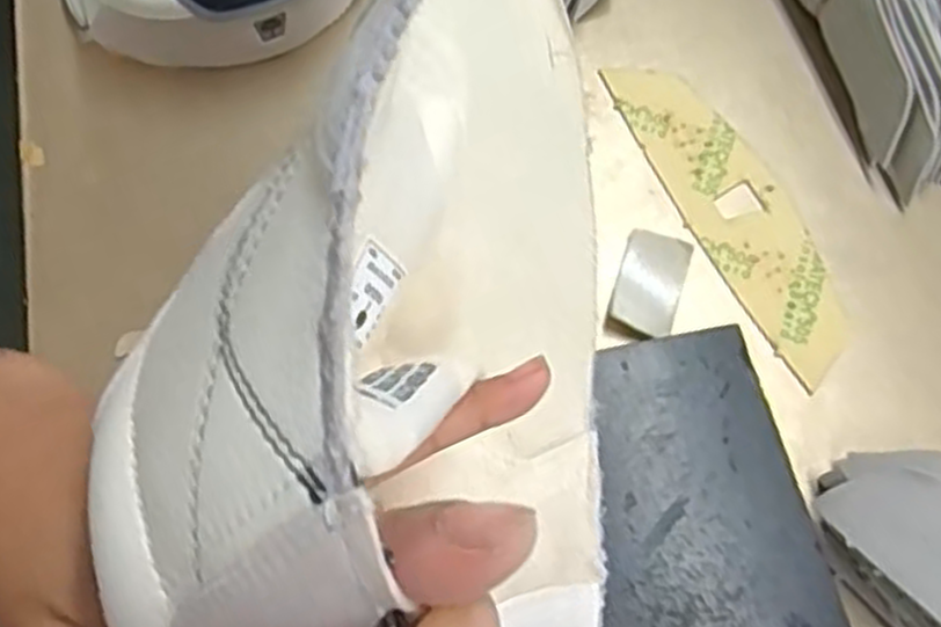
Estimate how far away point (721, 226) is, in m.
0.467
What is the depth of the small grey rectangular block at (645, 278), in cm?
44.8
